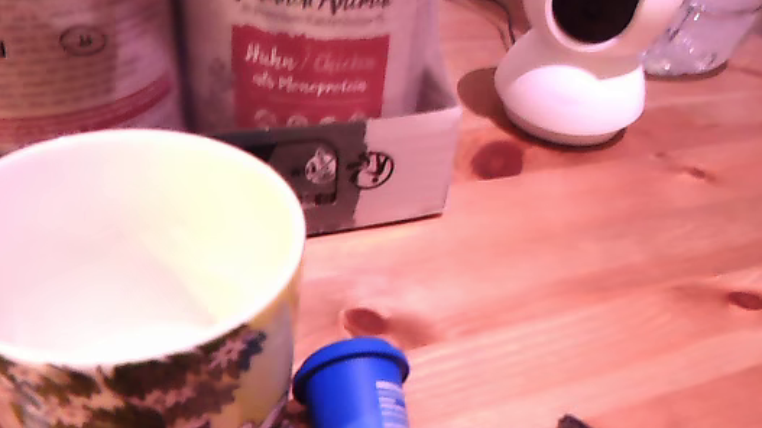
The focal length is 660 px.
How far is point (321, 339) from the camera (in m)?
0.24
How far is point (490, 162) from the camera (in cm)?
34.1
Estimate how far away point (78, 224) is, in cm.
18.2
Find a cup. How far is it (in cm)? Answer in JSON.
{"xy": [350, 382], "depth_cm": 18.8}
